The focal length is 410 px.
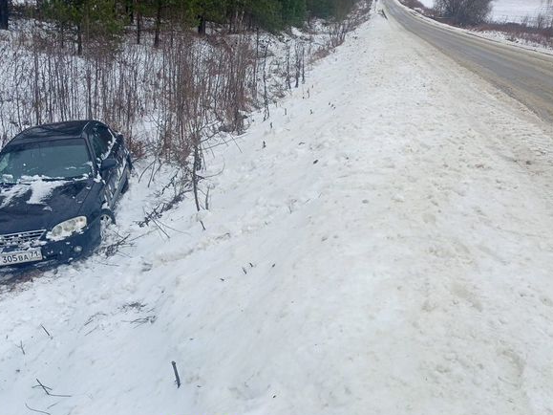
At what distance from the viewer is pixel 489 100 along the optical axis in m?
8.91

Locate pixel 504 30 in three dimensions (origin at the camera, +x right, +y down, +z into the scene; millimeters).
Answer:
(23807, -18509, 42869)

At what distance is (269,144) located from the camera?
8.25 metres

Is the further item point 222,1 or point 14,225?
point 222,1

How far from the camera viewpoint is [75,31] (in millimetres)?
13308

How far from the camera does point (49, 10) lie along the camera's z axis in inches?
517

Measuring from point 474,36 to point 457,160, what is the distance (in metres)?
30.1

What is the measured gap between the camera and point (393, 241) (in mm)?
3914

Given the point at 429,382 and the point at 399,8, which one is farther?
the point at 399,8

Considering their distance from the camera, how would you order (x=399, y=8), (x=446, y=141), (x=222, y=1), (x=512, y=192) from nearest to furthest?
(x=512, y=192) < (x=446, y=141) < (x=222, y=1) < (x=399, y=8)

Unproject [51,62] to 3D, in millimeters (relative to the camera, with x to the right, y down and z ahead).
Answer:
(-5370, -3452, 9769)

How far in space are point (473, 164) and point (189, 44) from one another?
26.8 ft

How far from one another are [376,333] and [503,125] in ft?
18.8

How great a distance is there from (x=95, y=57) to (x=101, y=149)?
394 cm

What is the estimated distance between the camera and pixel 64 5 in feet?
41.7

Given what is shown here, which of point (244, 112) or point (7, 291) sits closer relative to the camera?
point (7, 291)

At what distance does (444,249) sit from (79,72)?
394 inches

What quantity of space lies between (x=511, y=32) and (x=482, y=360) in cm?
4675

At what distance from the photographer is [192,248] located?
520 centimetres

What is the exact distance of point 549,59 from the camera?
57.8 feet

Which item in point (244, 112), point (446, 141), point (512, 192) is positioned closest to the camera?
point (512, 192)

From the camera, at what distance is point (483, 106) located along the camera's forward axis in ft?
27.5

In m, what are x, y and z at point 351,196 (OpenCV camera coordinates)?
(0.87, -0.13, 4.79)
